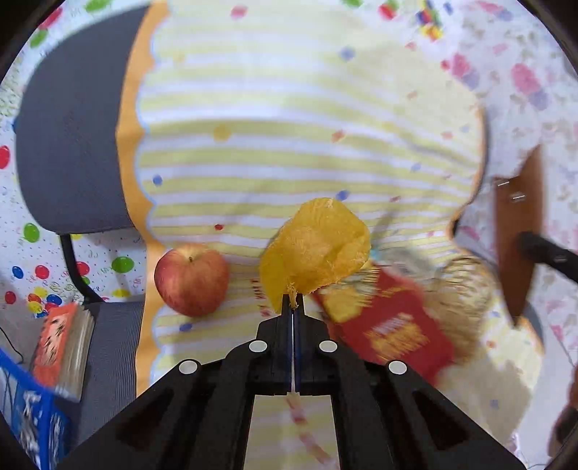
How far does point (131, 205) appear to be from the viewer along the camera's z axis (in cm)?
18.2

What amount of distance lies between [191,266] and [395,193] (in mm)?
268

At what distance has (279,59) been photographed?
0.517 ft

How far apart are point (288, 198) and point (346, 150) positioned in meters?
0.079

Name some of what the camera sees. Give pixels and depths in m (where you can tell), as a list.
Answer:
- orange book (61,347)
- striped cloth (289,152): 0.197 m
- crumpled yellow wrapper (314,250): 0.132 m
- red apple (191,284): 0.184 m
- wicker basket (467,286)
- red packet (398,326): 0.164 m

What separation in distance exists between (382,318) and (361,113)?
0.669 feet

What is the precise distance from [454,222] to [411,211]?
204 mm

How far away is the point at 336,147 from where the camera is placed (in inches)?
8.25

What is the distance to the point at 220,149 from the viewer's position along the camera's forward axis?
180 mm

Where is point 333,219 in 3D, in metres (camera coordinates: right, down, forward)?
(0.029, -0.010, 0.142)

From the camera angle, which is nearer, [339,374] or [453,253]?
[339,374]

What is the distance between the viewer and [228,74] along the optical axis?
0.153 m

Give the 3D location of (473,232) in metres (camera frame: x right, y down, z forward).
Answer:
(0.599, -0.018, 0.543)

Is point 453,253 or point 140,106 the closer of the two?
point 140,106

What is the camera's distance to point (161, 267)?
187 mm

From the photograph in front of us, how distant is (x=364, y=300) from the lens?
20.2 centimetres

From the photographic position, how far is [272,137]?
0.186 meters

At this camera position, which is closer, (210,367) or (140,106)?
(210,367)
